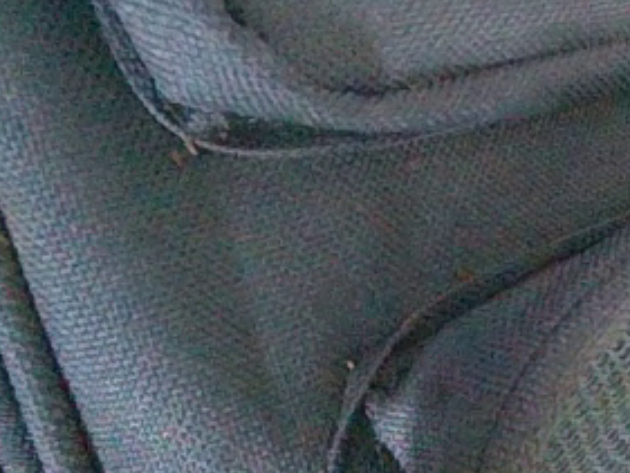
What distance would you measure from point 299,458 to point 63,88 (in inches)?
1.98

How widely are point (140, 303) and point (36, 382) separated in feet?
0.052

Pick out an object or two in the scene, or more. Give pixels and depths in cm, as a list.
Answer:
- backpack (301,272): 11.1 cm

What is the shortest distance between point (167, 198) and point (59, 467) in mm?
35

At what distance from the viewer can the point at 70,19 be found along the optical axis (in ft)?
0.330

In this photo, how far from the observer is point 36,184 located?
0.101m

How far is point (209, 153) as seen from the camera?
4.19 inches

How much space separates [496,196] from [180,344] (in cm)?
5.1

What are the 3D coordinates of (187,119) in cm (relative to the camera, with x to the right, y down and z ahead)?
(-1.3, -1.3, 9.8)

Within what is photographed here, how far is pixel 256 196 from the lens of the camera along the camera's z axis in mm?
109

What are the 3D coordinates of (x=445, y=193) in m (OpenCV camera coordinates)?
(0.018, -0.006, 0.122)

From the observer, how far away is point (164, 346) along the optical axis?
104mm

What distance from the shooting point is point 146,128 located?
0.340 ft

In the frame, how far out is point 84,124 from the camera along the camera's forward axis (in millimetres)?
101

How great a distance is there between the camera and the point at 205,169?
4.18 inches
